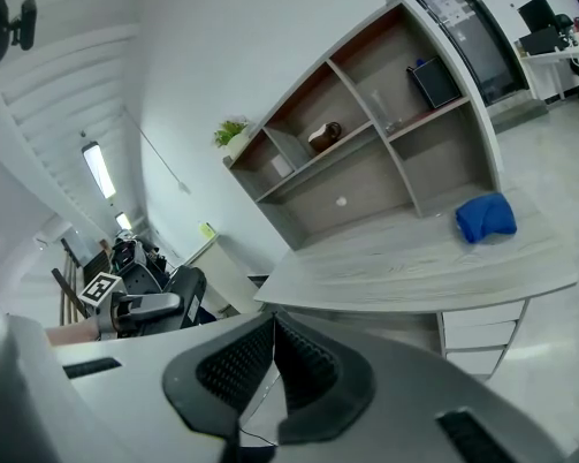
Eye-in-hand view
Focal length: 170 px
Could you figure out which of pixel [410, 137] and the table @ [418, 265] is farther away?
pixel [410, 137]
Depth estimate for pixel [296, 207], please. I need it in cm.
92.2
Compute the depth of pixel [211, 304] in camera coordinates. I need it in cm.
193.4
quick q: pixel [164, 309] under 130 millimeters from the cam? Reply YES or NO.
NO
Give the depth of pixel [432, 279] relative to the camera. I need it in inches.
12.7
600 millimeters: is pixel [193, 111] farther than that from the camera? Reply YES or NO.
YES
